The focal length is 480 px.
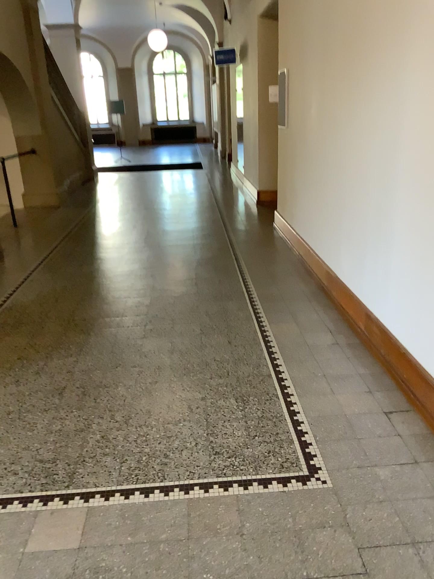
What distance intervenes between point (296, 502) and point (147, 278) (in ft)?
9.82

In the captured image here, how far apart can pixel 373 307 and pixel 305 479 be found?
1.42 metres

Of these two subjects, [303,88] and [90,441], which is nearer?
[90,441]

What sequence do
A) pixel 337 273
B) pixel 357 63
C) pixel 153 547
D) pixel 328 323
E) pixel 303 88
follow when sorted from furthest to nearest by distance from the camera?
pixel 303 88 → pixel 337 273 → pixel 328 323 → pixel 357 63 → pixel 153 547

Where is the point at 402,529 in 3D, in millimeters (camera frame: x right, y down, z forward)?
(688, 909, 1778)

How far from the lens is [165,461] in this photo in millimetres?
2182

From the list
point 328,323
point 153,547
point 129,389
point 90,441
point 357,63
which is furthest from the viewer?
point 328,323

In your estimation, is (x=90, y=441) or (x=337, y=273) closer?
(x=90, y=441)

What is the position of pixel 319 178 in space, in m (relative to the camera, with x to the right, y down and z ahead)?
(0.89, -0.91, 4.18)

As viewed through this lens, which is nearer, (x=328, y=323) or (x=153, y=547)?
(x=153, y=547)

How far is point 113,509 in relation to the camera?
1.93 meters

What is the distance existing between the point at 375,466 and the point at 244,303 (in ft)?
6.54

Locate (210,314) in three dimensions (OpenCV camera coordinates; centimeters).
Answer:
(-5, 24, 375)

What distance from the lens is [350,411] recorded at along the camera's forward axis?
2.46 metres

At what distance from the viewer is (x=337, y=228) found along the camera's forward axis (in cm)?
374

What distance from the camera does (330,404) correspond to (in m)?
2.53

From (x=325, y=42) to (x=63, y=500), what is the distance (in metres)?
3.55

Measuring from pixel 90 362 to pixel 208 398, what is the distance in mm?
891

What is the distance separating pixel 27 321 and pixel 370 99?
9.58ft

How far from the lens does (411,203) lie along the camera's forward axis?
2.45 metres

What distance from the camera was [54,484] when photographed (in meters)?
2.07

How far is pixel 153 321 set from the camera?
144 inches

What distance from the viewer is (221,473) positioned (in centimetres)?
210
